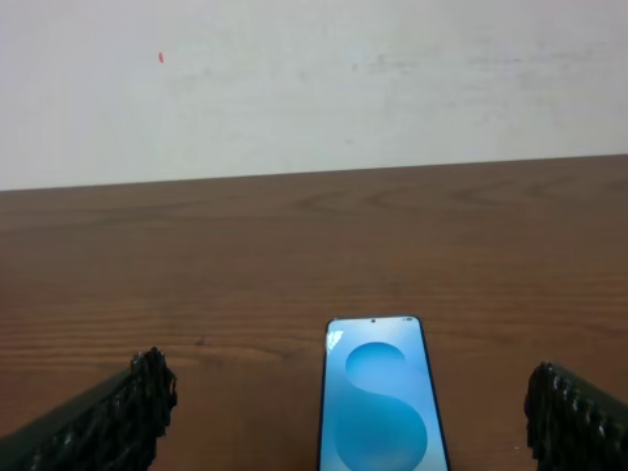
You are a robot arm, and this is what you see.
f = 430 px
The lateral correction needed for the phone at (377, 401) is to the right.
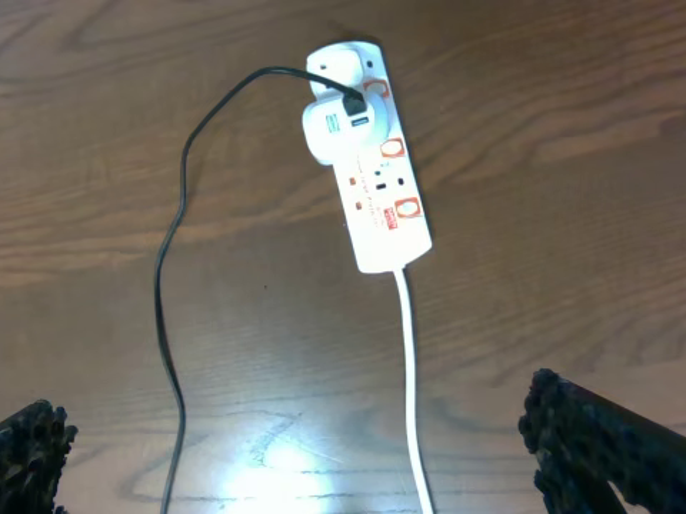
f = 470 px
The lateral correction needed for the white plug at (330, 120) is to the right.
